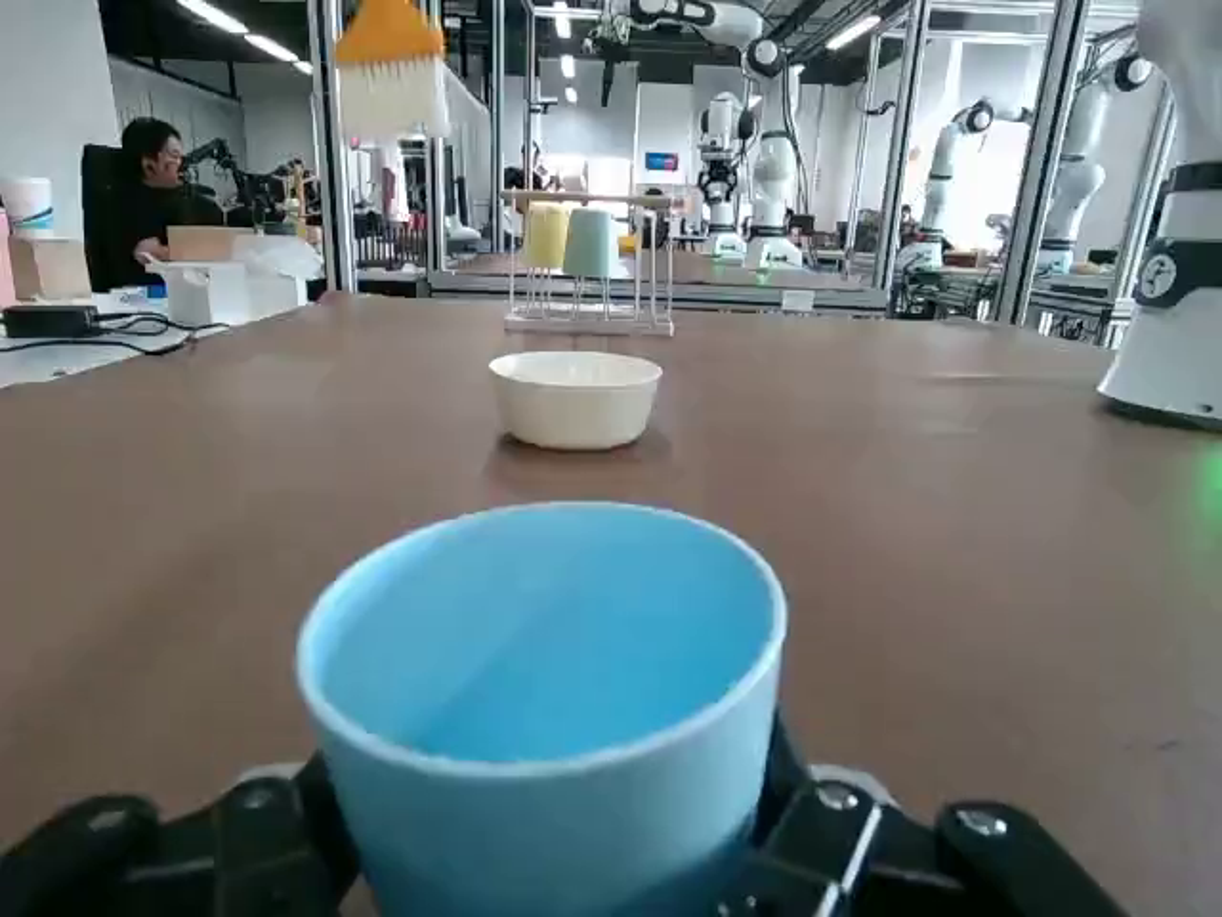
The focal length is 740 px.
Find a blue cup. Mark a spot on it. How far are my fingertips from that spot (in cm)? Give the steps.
Where the fingertips would meet: at (575, 709), depth ≈ 15.6 cm
Blue cup: at (537, 682), depth ≈ 15.1 cm
Ahead = object depth - fingertip depth = 15.1 - 15.6 = -0.5 cm
Right of the fingertips ≈ -0.7 cm
Down from the fingertips ≈ -0.7 cm
Distance = sqrt(ahead^2 + right^2 + down^2) = sqrt((-0.5)^2 + (-0.7)^2 + (-0.7)^2) = 1.1 cm
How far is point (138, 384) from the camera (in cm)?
61.5
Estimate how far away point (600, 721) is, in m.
0.152
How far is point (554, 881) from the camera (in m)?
0.089
